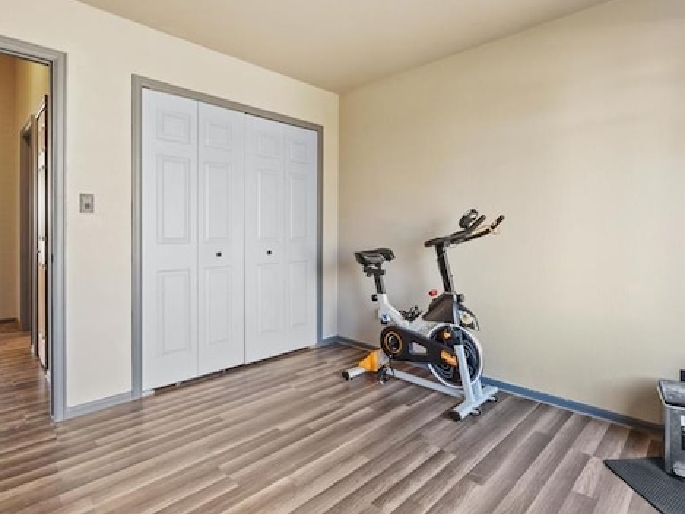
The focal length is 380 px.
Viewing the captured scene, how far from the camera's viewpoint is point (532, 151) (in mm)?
2677

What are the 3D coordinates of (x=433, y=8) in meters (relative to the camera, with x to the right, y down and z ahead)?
(0.61, -1.66, 2.42)

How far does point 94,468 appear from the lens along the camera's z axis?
6.87 ft

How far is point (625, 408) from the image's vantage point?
2.39 meters

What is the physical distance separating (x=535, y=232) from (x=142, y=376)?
10.0 feet

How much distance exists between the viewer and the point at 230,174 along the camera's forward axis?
3334 millimetres

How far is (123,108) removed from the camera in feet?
8.95

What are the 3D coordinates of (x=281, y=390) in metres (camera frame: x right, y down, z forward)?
(-0.46, 1.02, 3.03)

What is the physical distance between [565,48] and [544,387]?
2397 mm

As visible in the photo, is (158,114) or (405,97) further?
(405,97)

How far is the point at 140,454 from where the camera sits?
221 centimetres

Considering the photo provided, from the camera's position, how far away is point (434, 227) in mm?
3326

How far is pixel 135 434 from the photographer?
7.97 ft

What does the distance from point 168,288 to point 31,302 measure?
247cm

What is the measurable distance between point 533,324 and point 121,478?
266 centimetres

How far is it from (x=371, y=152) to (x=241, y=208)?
1417mm

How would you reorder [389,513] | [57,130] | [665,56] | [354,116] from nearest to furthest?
[389,513], [665,56], [57,130], [354,116]

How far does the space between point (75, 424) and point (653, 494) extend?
10.5 ft

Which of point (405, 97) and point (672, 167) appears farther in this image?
point (405, 97)

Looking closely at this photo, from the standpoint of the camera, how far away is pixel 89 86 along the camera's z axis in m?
2.59

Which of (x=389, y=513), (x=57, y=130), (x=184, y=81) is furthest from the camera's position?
(x=184, y=81)

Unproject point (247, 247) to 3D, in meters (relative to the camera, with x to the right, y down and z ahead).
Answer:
(-0.85, -0.10, 3.53)

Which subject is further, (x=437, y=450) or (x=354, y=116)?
(x=354, y=116)
